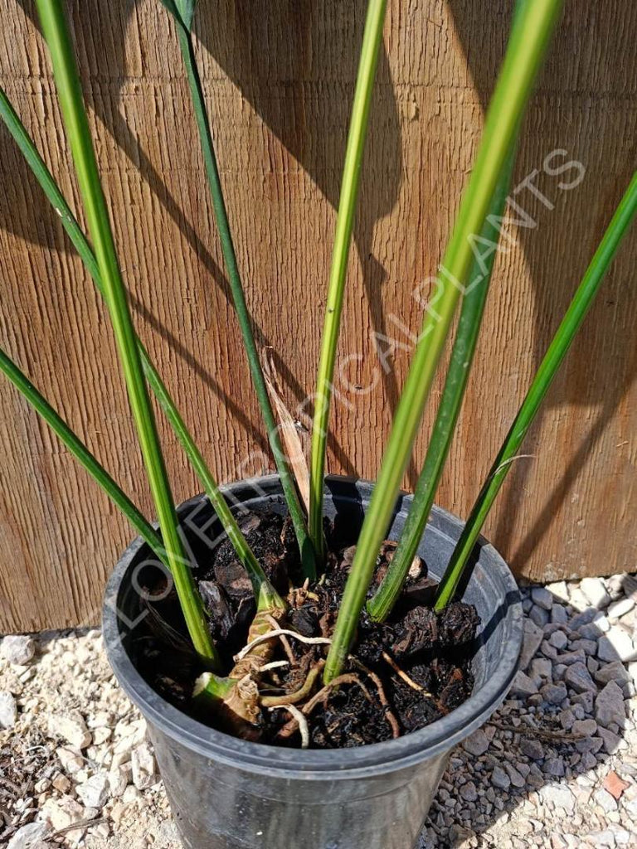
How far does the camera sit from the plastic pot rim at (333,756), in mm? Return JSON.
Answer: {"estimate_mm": 376}
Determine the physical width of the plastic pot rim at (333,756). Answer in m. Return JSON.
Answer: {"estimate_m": 0.170}
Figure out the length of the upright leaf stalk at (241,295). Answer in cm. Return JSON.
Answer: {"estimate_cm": 30.3}
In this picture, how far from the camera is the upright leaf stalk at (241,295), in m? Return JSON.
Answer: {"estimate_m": 0.460}
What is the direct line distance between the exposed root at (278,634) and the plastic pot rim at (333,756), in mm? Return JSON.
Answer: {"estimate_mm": 87}
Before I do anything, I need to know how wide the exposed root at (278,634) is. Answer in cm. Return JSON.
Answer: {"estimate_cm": 0.4}
